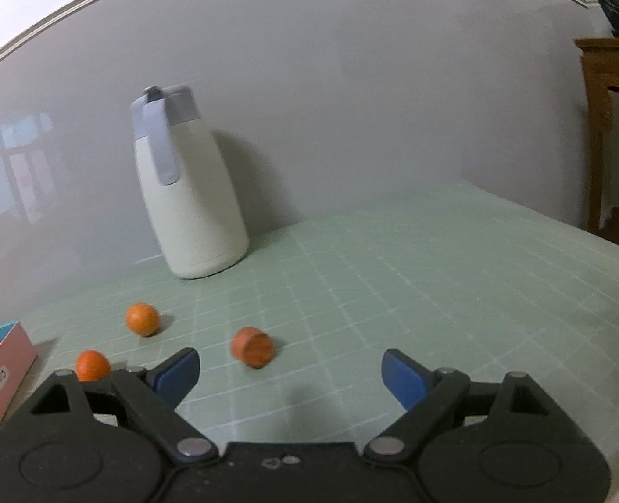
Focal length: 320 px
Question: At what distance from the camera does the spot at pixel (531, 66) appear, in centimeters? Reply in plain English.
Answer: The spot at pixel (531, 66) appears at a camera distance of 55.1 cm.

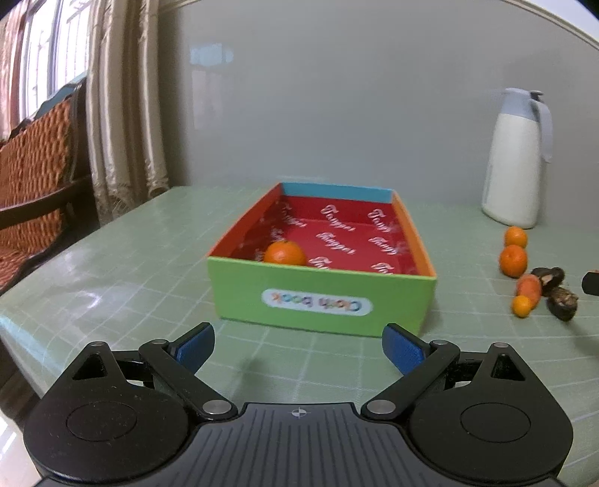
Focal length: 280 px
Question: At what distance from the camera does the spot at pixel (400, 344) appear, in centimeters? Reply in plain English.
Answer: The spot at pixel (400, 344) appears at a camera distance of 11.3 cm.

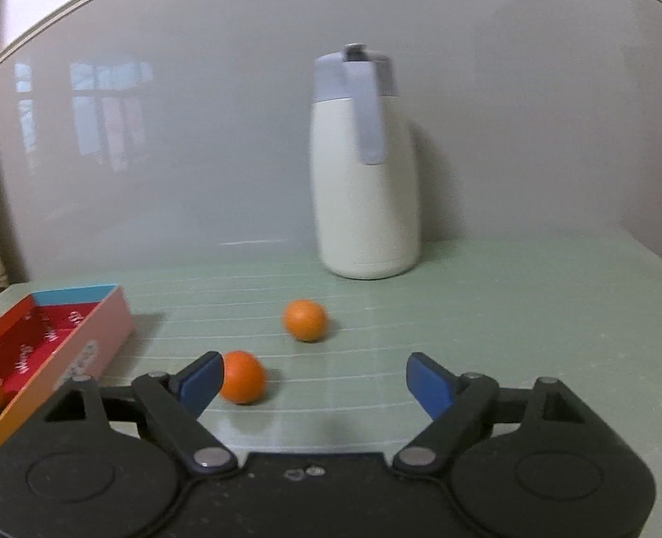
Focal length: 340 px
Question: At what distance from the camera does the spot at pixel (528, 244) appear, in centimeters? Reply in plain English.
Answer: The spot at pixel (528, 244) appears at a camera distance of 45.5 cm.

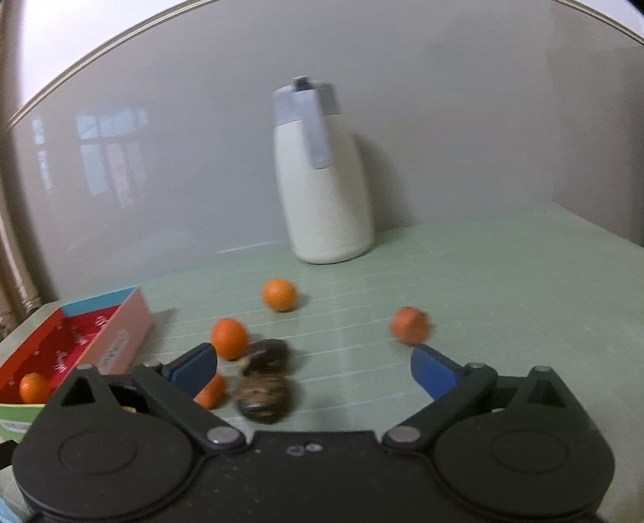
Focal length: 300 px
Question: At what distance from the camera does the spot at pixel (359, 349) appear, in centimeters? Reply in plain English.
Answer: The spot at pixel (359, 349) appears at a camera distance of 25.2 cm.

